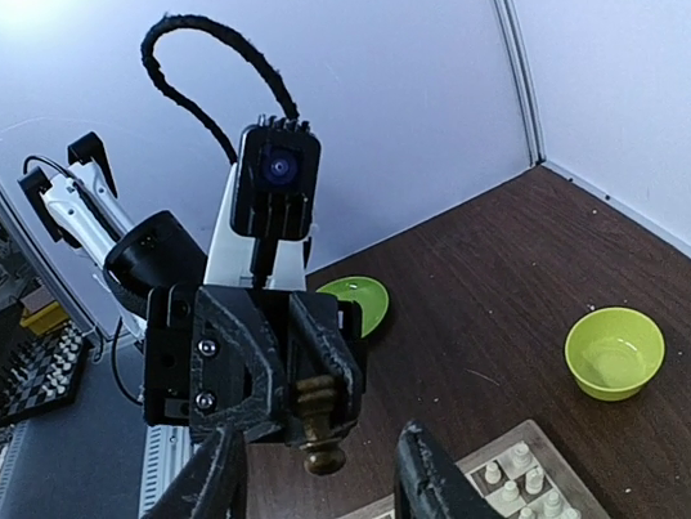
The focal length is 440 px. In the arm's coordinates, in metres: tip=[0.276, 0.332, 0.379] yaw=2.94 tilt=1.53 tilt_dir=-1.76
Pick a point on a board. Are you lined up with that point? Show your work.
Board: at (560, 481)
Spot straight below the gripper: (341, 472)
Error right in the image ≈ 0.118 m
Error up in the image ≈ 0.105 m, ignoring height (the point only appears below the landing spot because of the viewpoint)
Image right, in the arm's axes = (cos(yaw), sin(yaw)) = (cos(2.94), sin(2.94)) = (-0.980, 0.200)
Image up, in the arm's axes = (-sin(yaw), cos(yaw)) = (-0.200, -0.980)
Move = error right × image right + error up × image up = 0.118 × (-0.980, 0.200) + 0.105 × (-0.200, -0.980) = (-0.137, -0.079) m
Target = tip + move = (0.276, 0.332) + (-0.137, -0.079) = (0.139, 0.253) m
Distance to move = √((-0.137)² + (-0.079)²) = 0.158 m
Lined up (within 0.02 m)? 0.158 ≥ 0.02, so no
